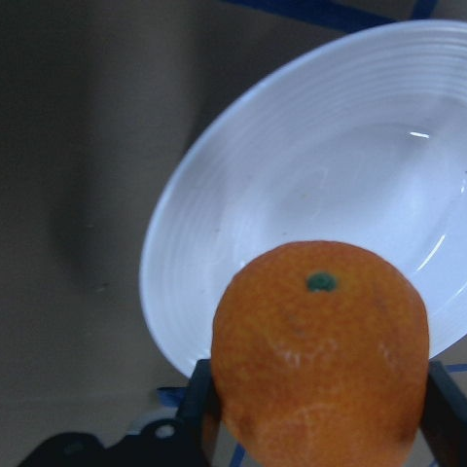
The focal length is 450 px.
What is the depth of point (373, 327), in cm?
12.4
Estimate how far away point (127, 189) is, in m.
0.211
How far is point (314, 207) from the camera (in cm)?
23.7
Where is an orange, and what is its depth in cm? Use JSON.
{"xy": [319, 350], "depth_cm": 12.0}
